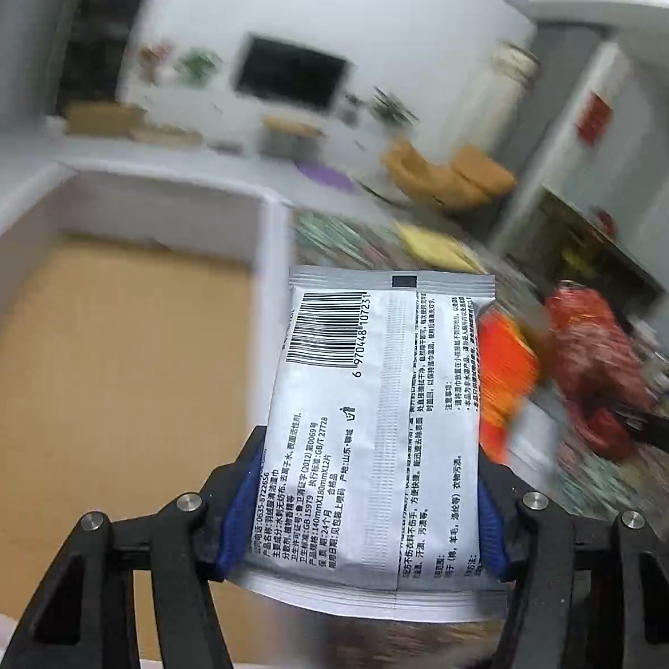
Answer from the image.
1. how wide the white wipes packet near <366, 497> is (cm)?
6.2 cm
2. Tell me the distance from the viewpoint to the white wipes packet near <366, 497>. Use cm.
8.8 cm
